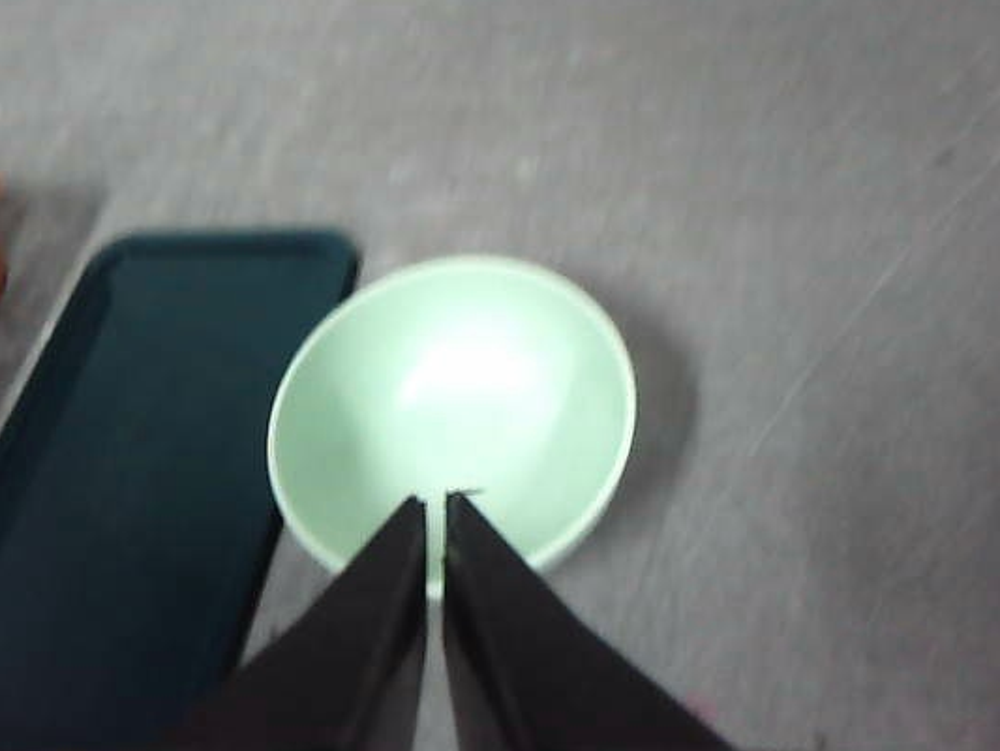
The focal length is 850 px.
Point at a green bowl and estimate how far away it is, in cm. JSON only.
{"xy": [473, 372], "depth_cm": 37.0}
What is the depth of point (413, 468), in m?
0.36
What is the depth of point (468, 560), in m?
0.10
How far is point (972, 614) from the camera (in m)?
0.27
